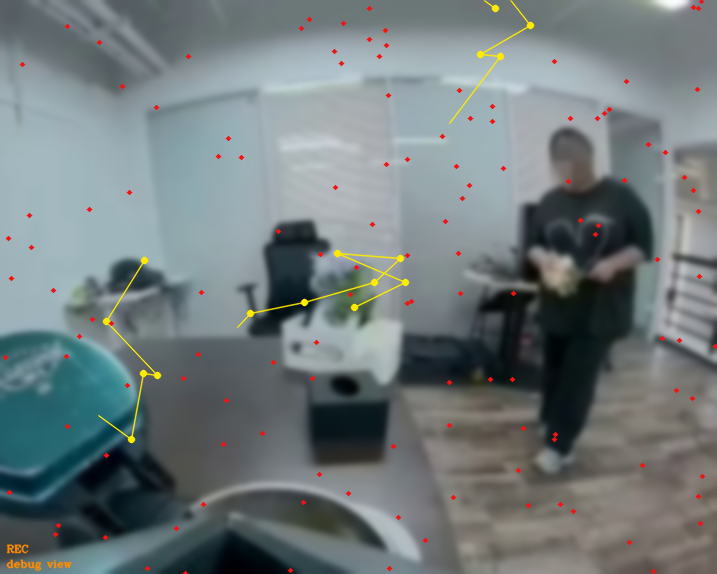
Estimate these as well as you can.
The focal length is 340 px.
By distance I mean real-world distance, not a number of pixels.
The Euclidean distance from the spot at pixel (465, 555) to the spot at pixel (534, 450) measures 0.86 m.
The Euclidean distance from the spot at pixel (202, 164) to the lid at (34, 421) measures 3.23 m.
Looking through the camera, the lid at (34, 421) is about 0.08 m away.
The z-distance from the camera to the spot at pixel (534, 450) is 1.69 m.
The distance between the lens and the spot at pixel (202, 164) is 2.82 m.
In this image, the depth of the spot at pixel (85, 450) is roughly 0.08 m.
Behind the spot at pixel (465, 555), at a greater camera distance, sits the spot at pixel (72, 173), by 0.87 m.
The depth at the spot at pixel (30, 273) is 1.43 m.
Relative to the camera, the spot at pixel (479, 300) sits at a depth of 3.29 m.
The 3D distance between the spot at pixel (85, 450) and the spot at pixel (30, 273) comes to 2.29 m.
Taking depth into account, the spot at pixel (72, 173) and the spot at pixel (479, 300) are 3.58 m apart.
